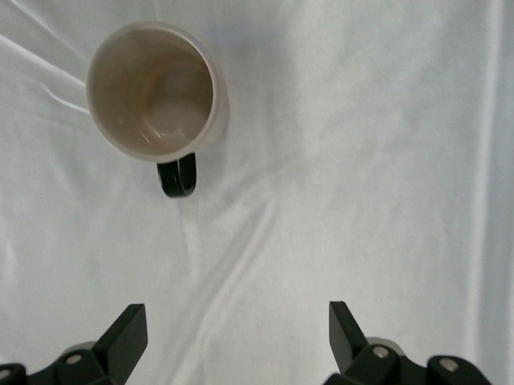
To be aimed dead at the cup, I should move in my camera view up.
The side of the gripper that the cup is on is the left.
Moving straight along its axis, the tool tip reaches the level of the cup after 137 millimetres.
